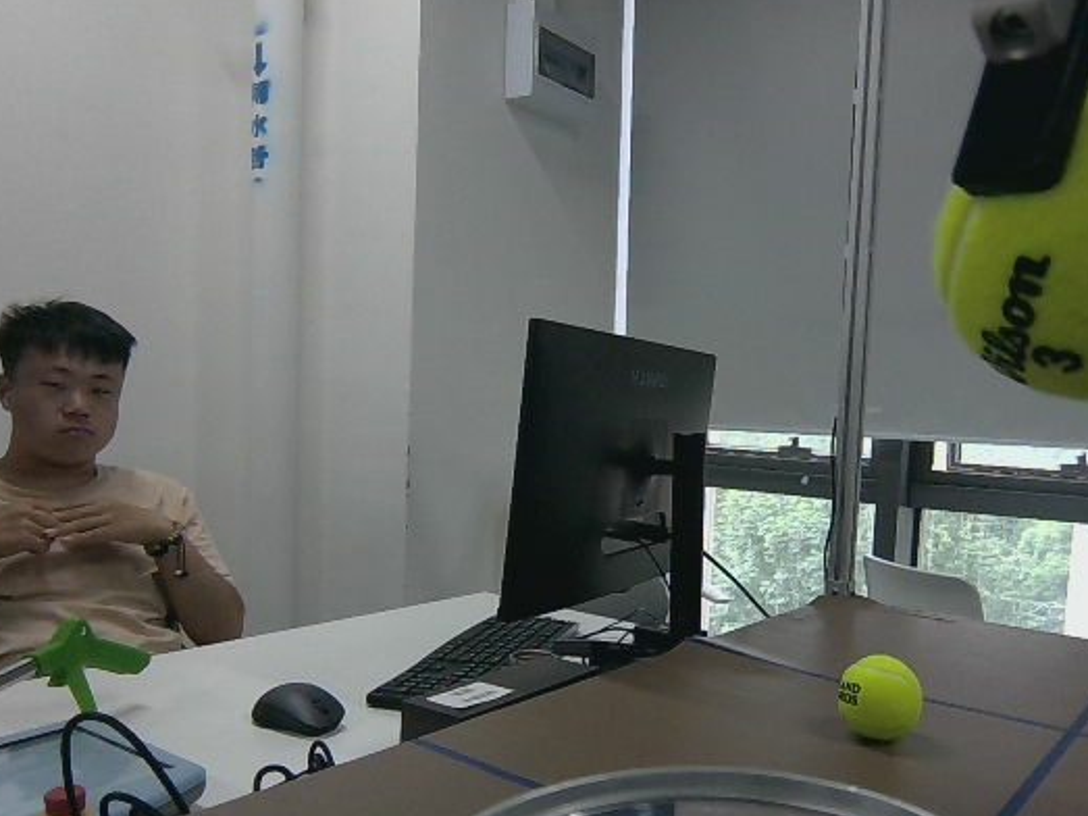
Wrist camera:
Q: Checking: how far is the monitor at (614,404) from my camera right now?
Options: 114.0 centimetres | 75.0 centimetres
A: 114.0 centimetres
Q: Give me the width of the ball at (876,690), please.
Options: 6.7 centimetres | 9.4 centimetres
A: 6.7 centimetres
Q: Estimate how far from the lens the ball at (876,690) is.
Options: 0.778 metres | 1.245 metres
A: 0.778 metres
